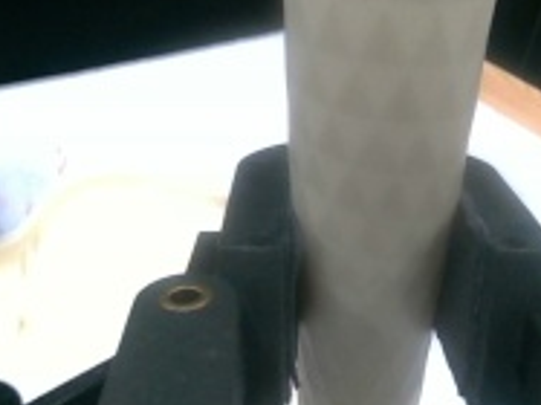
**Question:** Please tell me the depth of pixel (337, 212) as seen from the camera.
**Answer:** 0.08 m or so.

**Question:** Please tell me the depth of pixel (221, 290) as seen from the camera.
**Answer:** 0.07 m or so.

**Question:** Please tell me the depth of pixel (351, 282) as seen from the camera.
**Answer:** 0.09 m or so.

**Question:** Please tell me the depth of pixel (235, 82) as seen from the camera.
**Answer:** 0.49 m or so.

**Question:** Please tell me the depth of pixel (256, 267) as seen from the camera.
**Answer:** 0.08 m or so.

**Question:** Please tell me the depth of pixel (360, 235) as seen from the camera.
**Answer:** 0.08 m or so.

